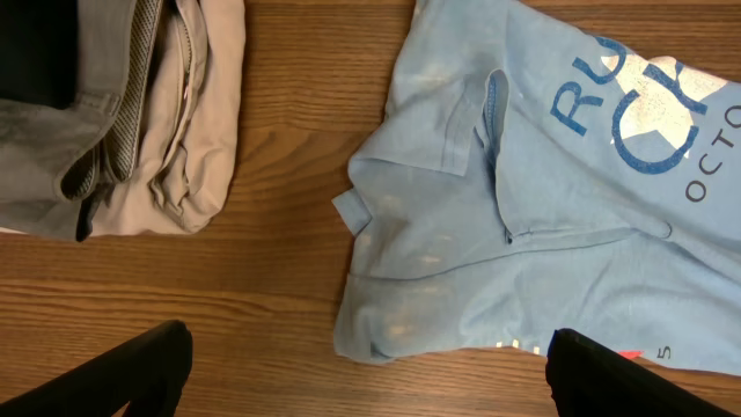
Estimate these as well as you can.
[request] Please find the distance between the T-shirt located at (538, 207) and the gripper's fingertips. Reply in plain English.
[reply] Looks like 21.0 centimetres.
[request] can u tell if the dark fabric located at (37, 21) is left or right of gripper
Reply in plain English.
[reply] Left, that's it.
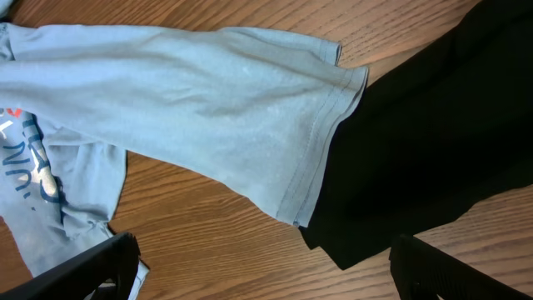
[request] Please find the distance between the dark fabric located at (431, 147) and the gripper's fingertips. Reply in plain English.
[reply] Looks like 15.9 centimetres.
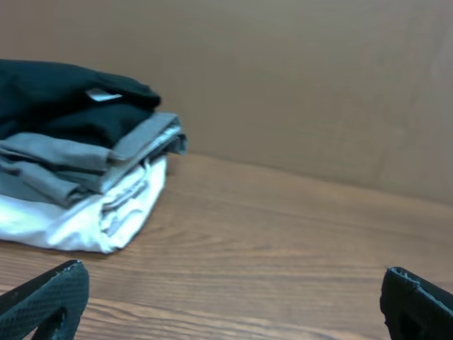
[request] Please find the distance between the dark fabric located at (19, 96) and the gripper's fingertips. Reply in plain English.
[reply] Looks like 31.7 centimetres.
